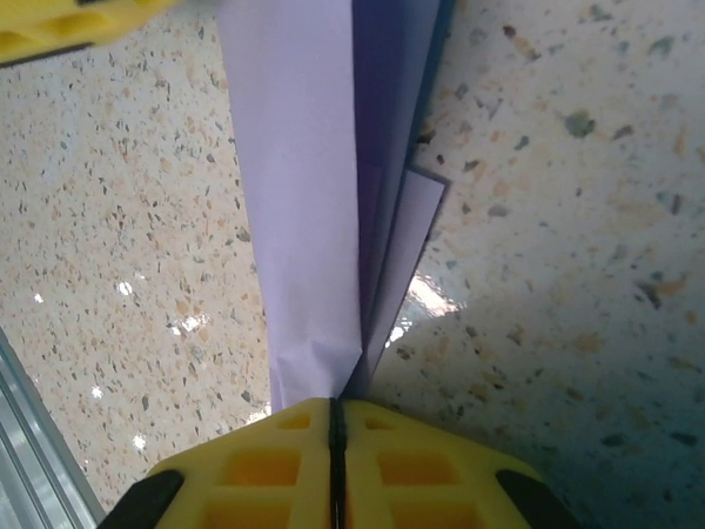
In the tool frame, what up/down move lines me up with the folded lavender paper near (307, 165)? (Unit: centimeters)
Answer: Up 4.9 centimeters
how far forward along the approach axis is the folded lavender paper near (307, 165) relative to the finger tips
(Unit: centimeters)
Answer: Approx. 1.5 centimeters
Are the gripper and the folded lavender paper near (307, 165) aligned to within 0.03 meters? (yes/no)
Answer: No
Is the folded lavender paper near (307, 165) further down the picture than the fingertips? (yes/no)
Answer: No
